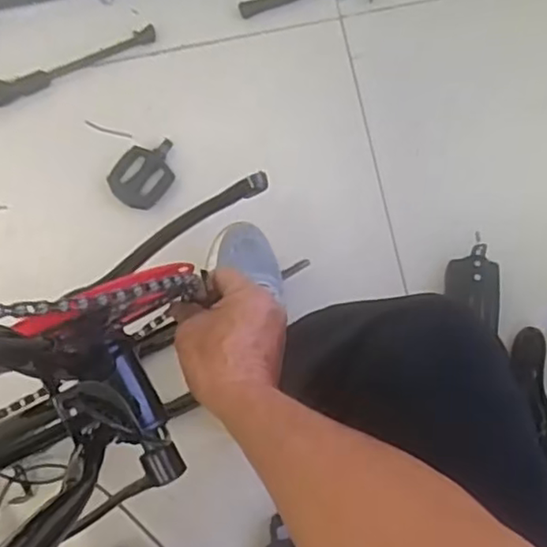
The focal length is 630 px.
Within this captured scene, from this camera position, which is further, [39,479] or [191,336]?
[39,479]

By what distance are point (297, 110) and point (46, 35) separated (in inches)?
16.17

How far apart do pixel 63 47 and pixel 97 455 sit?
34.29 inches

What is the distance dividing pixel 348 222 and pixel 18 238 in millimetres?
504

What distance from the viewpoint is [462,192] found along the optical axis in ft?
3.081

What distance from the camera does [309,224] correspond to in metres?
0.949

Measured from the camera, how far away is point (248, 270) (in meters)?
0.840

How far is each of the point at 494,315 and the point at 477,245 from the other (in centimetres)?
11.0

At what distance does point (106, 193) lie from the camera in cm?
103.9

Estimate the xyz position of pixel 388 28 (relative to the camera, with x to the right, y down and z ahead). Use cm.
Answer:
(18.2, -37.3, 101.9)

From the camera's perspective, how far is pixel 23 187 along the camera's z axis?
1.041m

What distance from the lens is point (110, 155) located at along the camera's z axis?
1052 mm

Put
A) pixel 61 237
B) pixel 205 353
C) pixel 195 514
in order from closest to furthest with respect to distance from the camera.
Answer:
1. pixel 205 353
2. pixel 195 514
3. pixel 61 237

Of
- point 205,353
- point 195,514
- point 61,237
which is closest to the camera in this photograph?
point 205,353

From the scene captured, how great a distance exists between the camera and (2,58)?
108.9cm

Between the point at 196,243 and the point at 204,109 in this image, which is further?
the point at 204,109

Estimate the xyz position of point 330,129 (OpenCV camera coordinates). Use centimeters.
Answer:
(8.9, -21.1, 98.0)

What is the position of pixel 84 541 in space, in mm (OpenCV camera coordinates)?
(-265, 379, 883)

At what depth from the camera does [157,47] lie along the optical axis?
1.064m

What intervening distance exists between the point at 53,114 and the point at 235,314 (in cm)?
72.8

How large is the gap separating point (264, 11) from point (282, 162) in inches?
10.03

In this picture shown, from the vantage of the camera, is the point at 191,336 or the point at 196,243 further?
the point at 196,243

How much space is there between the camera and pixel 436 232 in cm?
94.7
